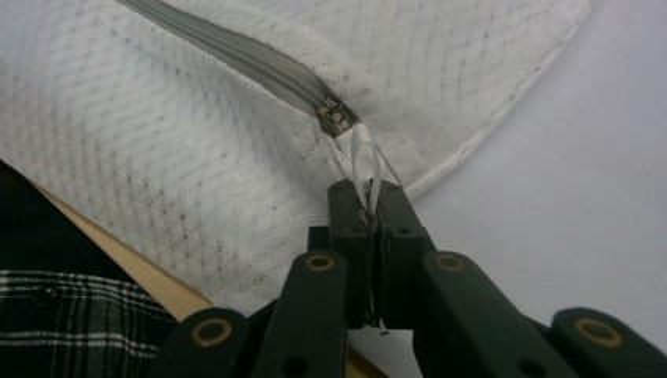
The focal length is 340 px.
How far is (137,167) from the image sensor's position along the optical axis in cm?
13.8

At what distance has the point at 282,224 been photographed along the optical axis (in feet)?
0.410

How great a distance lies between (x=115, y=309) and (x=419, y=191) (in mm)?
166

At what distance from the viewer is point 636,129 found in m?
0.123

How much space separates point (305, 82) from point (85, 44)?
111 millimetres

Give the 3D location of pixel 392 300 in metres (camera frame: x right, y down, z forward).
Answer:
(0.013, 0.025, 0.076)

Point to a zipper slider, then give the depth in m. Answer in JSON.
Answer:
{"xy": [335, 118], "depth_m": 0.120}

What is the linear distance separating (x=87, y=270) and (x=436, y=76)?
203mm

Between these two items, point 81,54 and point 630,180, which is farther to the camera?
point 81,54

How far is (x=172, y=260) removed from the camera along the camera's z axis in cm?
12.8

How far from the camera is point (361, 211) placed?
88mm

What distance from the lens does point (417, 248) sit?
7.6cm

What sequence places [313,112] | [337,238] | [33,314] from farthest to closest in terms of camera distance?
[33,314] → [313,112] → [337,238]

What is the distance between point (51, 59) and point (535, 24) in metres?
0.211

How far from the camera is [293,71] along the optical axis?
0.122 m

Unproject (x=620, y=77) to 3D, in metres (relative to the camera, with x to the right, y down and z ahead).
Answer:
(0.107, -0.041, 0.126)

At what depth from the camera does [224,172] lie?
129 millimetres

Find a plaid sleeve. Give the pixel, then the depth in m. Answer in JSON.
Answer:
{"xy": [63, 315], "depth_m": 0.176}

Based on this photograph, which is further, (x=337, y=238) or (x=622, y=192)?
(x=622, y=192)
